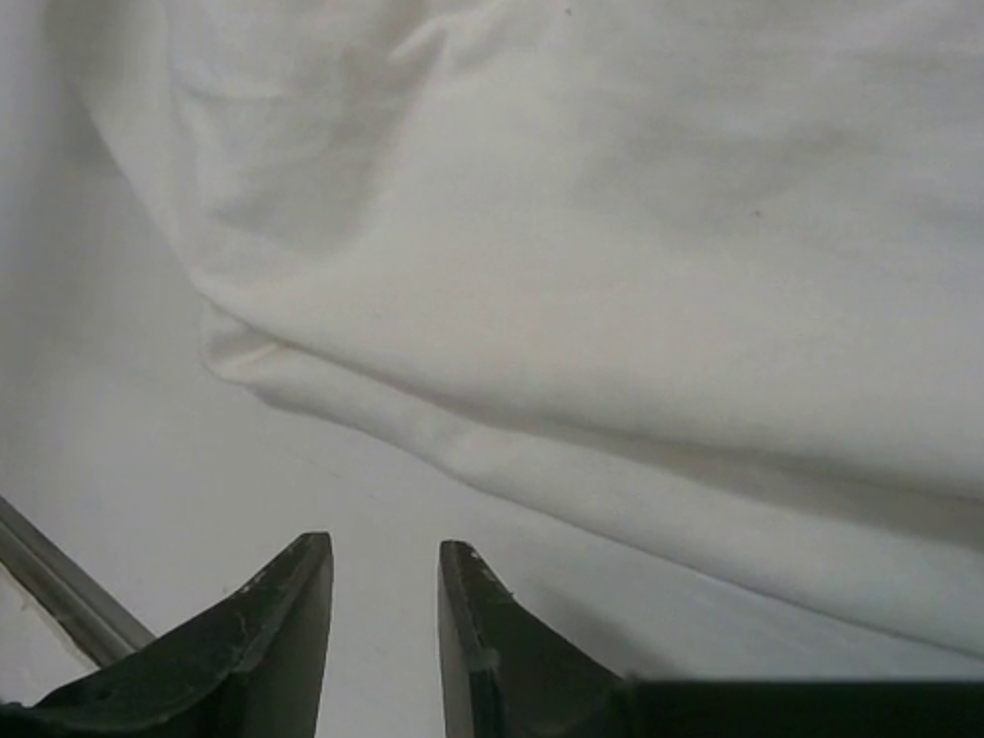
### How much lateral travel brings the tool tip in line with the cloth @ x=680, y=263 in mm?
right by 55

### In the approach direction, what's the distance between the fingertips and the cloth @ x=680, y=263 in mm? Digits only.
39

